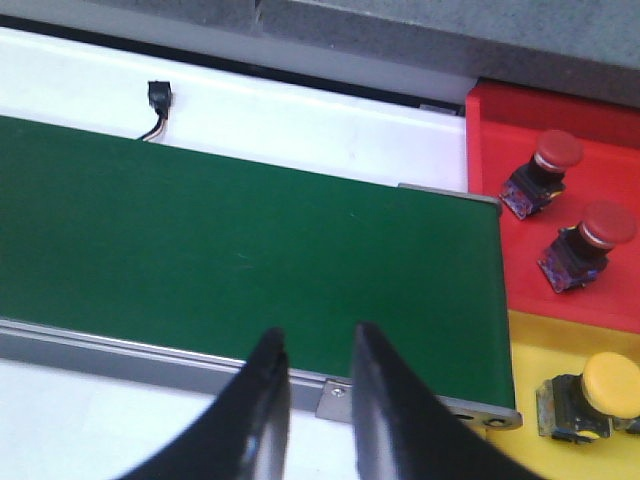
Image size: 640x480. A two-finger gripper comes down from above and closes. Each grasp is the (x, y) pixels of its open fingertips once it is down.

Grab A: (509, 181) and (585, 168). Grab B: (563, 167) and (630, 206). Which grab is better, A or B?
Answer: A

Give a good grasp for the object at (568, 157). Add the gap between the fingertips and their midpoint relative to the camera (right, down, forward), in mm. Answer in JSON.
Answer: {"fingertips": [[511, 152], [576, 189]], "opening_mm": 60, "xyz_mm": [192, -49, 419]}

